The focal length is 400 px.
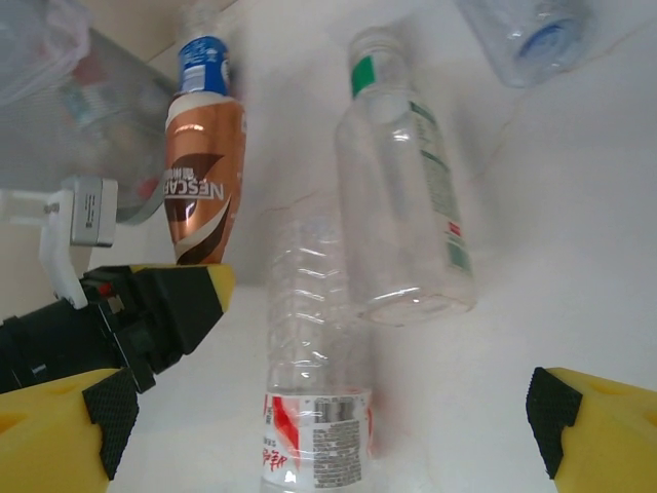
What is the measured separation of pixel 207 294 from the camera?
269 millimetres

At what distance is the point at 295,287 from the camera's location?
0.813 ft

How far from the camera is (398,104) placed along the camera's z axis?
23.6 cm

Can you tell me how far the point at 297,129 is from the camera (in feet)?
1.231

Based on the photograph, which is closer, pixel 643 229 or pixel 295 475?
pixel 643 229

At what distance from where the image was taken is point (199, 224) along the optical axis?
28.2cm

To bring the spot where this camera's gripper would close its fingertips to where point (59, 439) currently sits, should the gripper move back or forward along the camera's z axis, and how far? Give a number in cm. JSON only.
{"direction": "back", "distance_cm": 2.3}

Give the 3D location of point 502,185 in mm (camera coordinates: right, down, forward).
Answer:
(106, -37, 241)

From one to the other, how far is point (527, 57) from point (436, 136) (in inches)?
2.44

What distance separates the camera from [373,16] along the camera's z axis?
13.56 inches

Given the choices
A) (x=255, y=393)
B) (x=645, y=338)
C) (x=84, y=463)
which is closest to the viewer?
(x=84, y=463)

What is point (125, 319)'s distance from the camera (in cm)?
23.7

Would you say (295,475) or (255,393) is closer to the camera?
(295,475)

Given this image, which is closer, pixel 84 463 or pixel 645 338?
pixel 84 463

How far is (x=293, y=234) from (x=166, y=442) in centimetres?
28.2

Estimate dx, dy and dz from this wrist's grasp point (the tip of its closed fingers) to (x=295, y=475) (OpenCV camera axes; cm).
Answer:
(-1.8, 8.9, 12.1)

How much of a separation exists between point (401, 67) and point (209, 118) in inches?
5.35

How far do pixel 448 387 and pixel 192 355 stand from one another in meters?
0.266

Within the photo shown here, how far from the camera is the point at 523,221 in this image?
9.04 inches

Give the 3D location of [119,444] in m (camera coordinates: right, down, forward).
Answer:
(-0.046, 0.044, 0.090)

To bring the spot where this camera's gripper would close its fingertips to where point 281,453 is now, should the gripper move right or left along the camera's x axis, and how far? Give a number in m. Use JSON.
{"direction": "left", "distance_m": 0.026}

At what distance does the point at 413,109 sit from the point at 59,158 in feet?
1.221

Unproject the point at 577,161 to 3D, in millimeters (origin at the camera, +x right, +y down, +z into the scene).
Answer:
(137, -46, 218)

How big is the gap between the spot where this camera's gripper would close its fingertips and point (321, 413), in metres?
0.138

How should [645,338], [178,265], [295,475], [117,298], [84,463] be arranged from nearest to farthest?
[84,463] → [645,338] → [295,475] → [117,298] → [178,265]

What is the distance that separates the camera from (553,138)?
8.99 inches

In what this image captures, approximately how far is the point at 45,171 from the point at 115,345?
284 millimetres
